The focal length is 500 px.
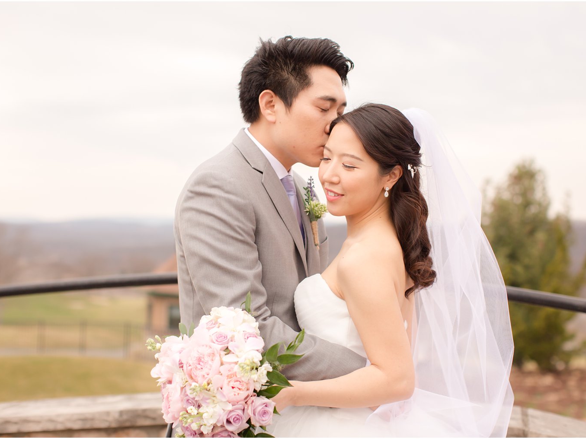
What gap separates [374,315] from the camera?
204 centimetres

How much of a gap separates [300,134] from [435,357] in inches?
50.5

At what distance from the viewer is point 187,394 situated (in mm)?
1799

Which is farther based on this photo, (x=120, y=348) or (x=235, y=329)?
(x=120, y=348)

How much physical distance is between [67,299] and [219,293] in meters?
45.5

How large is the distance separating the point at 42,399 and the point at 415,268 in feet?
10.1

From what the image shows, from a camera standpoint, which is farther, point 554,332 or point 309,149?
point 554,332

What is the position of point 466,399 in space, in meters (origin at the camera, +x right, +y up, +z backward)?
(0.81, -0.84, -2.30)

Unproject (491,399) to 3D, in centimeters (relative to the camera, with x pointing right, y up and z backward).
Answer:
(92, -83, -228)

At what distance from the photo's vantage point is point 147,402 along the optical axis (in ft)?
11.3

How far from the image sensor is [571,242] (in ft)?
46.4

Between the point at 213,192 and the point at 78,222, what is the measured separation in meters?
40.8

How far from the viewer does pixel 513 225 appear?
598 inches

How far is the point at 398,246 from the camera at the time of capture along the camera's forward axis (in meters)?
2.25

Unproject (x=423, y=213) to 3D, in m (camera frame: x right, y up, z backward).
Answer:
(0.63, 0.03, -2.40)

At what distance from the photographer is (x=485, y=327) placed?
7.56 ft

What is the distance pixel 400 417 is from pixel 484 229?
1386 cm

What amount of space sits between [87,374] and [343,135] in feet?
75.9

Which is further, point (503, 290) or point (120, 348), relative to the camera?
point (120, 348)

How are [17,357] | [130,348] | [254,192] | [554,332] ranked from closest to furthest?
[254,192], [554,332], [17,357], [130,348]

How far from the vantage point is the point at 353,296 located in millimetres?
2096

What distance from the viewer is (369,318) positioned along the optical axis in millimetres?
2049

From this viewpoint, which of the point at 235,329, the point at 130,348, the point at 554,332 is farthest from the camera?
the point at 130,348
